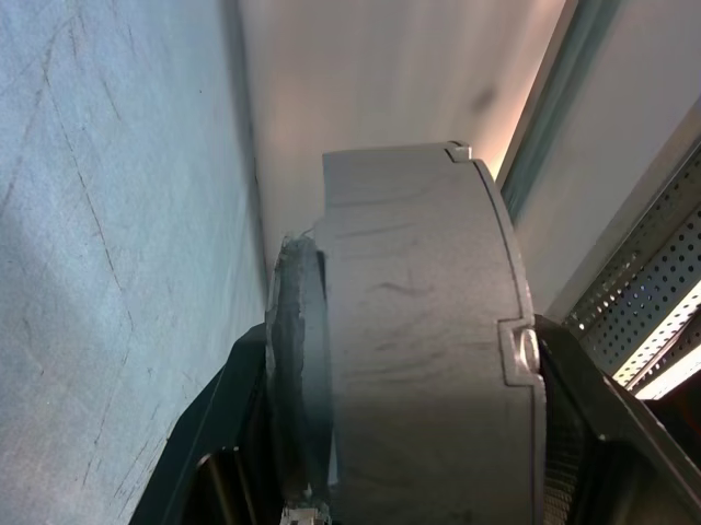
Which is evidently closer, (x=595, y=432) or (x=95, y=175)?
(x=595, y=432)

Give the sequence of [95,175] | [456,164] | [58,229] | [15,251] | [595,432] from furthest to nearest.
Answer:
[95,175] → [58,229] → [15,251] → [456,164] → [595,432]

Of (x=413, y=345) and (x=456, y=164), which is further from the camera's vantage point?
(x=456, y=164)

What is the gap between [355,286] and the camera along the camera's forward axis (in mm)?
69

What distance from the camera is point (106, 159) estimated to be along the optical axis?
0.694ft

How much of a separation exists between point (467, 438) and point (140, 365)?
0.788 feet

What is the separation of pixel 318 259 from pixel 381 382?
0.078 ft

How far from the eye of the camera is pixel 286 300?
0.075 m

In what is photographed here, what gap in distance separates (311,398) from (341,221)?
0.100ft

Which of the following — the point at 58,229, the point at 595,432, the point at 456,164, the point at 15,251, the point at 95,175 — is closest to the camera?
the point at 595,432

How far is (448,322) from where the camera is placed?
67 millimetres

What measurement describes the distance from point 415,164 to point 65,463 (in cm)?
18.7

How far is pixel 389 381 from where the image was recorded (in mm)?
64

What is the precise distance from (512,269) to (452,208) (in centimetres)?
1.5

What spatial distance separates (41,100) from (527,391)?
7.42 inches

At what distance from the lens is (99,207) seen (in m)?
0.204

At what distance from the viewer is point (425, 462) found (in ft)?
0.208

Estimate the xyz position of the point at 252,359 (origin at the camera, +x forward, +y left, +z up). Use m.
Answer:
(0.074, 0.017, -0.016)

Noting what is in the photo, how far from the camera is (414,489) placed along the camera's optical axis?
0.207 ft

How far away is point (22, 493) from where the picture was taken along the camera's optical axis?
14.8 cm

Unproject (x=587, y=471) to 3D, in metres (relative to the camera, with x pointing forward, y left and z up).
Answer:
(0.060, -0.033, -0.029)

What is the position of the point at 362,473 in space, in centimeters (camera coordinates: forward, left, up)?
(6.3, -0.2, -3.0)

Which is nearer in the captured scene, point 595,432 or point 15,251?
point 595,432
